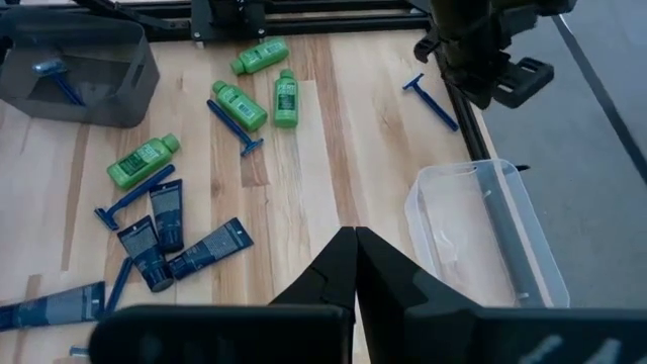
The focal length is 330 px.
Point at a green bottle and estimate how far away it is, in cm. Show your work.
Location: (143, 162)
Endpoints: (115, 180), (176, 139)
Size in pixels = sqrt((176 - 115)^2 + (180 - 139)^2) = 73 px
Physical size ≈ 9.7 cm
Depth = focal length * physical size / size in pixels = 330 * 9.7 / 73 = 43.8 cm
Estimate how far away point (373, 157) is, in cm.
51.3
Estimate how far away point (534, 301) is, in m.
0.418
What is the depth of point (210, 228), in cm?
44.9
